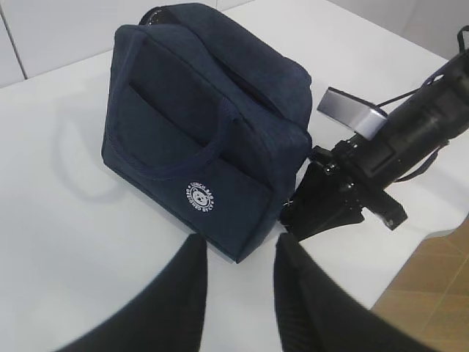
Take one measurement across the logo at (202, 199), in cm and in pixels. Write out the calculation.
Real size ≈ 3.5 cm
Edges: (188, 185), (212, 209)
Size in the image = √((212 - 188)² + (209 - 185)²) = 34 px
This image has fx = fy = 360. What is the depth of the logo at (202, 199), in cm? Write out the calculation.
Distance from the camera = focal length × real size / size in the image = 360 × 3.5 / 34 = 37.1 cm
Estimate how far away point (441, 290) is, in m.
1.219
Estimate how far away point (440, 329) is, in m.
1.134
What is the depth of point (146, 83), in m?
0.345
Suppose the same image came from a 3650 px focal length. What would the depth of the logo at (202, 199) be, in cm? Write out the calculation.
Distance from the camera = focal length × real size / size in the image = 3650 × 3.5 / 34 = 375.7 cm
